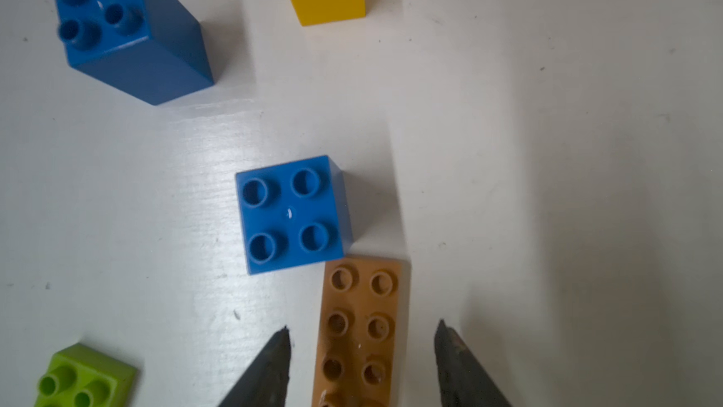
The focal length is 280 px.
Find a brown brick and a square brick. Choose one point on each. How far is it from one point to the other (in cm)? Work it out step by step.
Brown brick: at (357, 376), depth: about 11.0 cm
Square brick: at (292, 214), depth: about 9.3 cm
Offset in the image plane: about 6.4 cm
Depth offset = 11.0 - 9.3 = 1.7 cm
Total distance = sqrt(offset in the image plane^2 + depth offset^2) = sqrt(6.4^2 + 1.7^2) = 6.6 cm
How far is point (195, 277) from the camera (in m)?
0.128
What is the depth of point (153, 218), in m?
0.130
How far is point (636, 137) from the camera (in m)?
0.126
